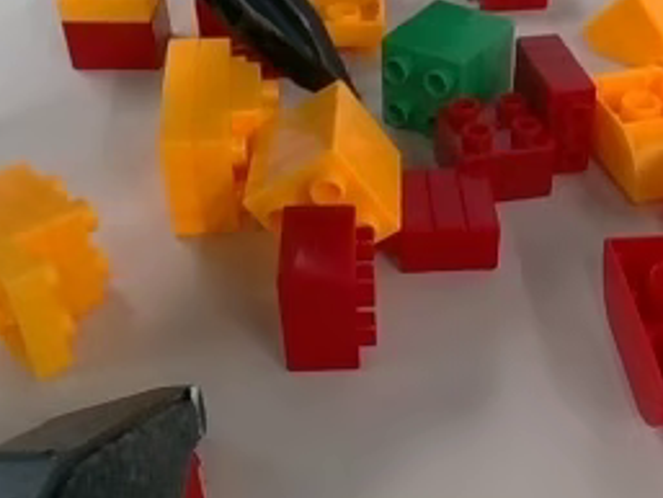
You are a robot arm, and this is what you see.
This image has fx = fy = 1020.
Of point (83, 161) and point (156, 362), the one sitting further away is point (83, 161).
Of point (310, 37) and point (537, 16), the one sitting further away is point (537, 16).
Of point (607, 24) and point (246, 494), the one sitting further away is point (607, 24).
Point (112, 60) is at a depth of 0.384 meters.
The distance of point (156, 362) from point (112, 60) is about 0.152 meters.
Point (246, 494) and point (83, 161) sit about 0.150 meters from each other.
